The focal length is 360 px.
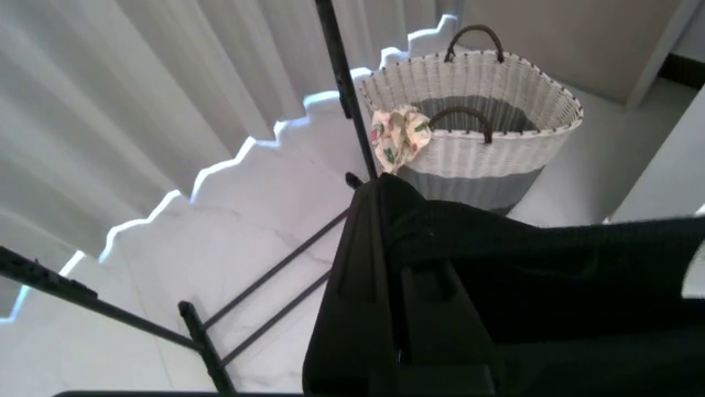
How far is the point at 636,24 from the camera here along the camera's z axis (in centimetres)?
113.2

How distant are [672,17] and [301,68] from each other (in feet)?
4.155

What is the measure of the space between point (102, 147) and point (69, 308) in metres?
0.595

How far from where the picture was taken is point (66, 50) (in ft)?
3.333

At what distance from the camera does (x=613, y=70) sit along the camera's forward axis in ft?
4.111

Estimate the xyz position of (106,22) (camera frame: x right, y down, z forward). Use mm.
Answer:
(-719, -520, 1030)

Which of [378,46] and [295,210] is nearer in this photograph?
[295,210]

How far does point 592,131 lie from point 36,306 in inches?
83.66

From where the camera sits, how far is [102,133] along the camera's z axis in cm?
120.7

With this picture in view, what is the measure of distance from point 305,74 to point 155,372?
1.246m

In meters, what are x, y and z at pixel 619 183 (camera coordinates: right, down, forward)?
(0.851, -0.053, 1.128)

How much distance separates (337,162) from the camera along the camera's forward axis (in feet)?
4.699

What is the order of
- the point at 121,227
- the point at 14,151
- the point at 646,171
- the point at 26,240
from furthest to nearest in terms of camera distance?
the point at 121,227 > the point at 26,240 > the point at 14,151 > the point at 646,171

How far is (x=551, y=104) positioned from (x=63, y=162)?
1.485 m

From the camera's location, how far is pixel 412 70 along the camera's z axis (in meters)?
0.995

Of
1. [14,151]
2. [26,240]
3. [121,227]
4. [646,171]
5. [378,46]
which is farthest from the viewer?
[378,46]

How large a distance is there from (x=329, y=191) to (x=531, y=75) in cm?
76.5

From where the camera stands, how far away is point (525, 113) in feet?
3.103

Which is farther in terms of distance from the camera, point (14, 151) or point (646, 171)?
point (14, 151)

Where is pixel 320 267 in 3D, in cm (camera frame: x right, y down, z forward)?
(-10.4, 21.9, 117.0)

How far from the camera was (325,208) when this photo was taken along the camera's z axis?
1.310 meters

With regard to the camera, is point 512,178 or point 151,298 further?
point 151,298

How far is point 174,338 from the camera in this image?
0.927 m
